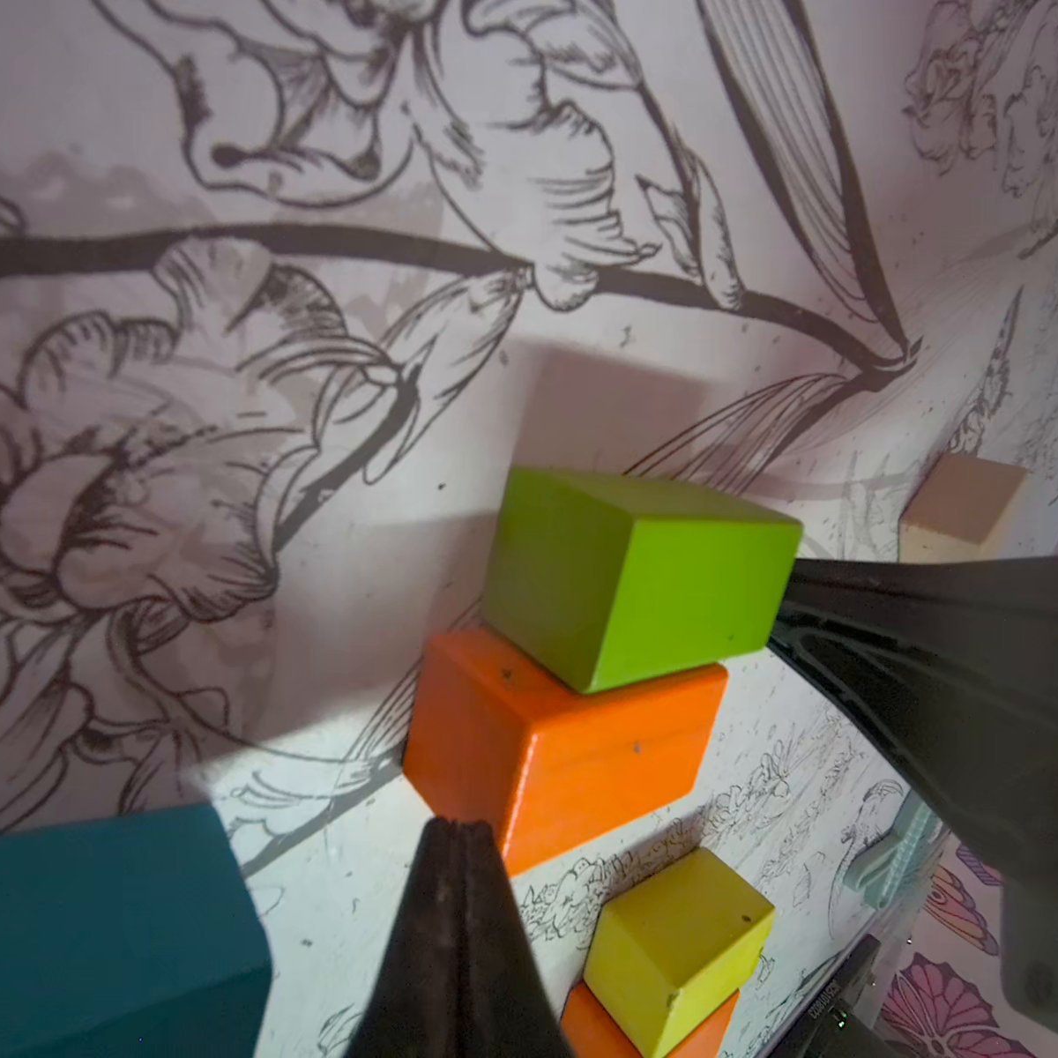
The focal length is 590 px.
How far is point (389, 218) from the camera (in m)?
0.086
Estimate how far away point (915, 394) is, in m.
0.225
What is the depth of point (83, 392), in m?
0.070
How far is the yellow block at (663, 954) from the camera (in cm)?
20.2
